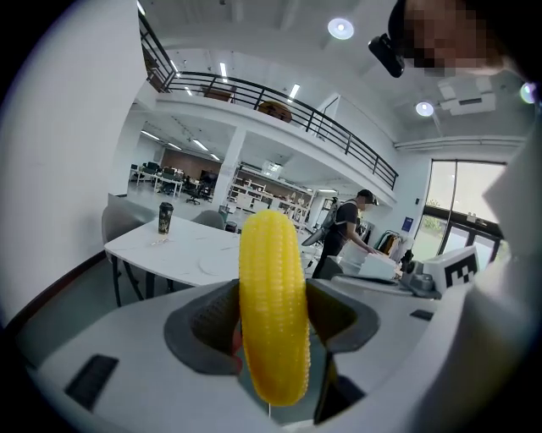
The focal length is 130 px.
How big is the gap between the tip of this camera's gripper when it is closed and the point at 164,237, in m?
0.845

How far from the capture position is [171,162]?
16.084 feet

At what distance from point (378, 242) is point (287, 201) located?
3.217 meters

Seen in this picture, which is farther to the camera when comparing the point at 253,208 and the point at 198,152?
the point at 198,152

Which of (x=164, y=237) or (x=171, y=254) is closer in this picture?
(x=171, y=254)

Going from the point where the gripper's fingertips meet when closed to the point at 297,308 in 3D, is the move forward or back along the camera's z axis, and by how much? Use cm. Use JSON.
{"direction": "back", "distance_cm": 2.6}

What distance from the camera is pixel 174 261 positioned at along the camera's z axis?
50.8cm

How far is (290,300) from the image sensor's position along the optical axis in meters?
0.083

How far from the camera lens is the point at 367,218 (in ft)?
13.389

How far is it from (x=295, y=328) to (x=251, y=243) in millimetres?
76

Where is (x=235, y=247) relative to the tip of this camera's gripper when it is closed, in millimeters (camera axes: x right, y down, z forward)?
(-266, 173, 782)

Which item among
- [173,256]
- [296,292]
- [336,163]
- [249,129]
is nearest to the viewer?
[296,292]

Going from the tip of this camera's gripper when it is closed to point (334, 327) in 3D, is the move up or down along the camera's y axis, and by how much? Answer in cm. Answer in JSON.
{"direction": "down", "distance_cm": 2.3}

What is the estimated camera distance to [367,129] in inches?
114.14

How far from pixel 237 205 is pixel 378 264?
2.618 meters

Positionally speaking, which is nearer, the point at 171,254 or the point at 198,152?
the point at 171,254

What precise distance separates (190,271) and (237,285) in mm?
565

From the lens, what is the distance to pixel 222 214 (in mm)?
2521

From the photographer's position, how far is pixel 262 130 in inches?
93.95

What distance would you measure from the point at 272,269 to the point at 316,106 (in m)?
4.839

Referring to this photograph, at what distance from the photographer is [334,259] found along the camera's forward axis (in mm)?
1123

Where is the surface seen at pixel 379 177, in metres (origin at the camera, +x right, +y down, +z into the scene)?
(3.472, -1.247, 3.241)

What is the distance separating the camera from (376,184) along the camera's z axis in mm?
3035

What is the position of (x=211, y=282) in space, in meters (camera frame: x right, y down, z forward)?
(-0.263, 0.293, 0.500)

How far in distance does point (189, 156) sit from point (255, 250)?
22.279ft

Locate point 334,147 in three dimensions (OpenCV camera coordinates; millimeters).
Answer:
(1499, -1629, 2625)

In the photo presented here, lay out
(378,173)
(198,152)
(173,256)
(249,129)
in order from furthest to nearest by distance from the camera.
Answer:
1. (198,152)
2. (378,173)
3. (249,129)
4. (173,256)
